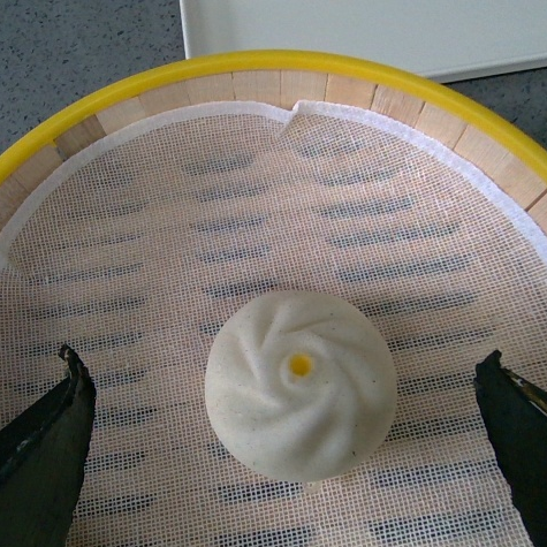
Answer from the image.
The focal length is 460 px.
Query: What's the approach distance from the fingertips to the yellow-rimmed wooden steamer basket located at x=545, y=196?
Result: around 61 mm
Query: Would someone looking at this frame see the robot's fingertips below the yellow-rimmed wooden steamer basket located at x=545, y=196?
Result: yes
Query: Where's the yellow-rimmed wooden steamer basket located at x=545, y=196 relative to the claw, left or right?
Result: right
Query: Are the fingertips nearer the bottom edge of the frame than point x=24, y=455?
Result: no
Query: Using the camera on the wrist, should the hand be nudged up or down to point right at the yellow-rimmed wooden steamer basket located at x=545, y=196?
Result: up
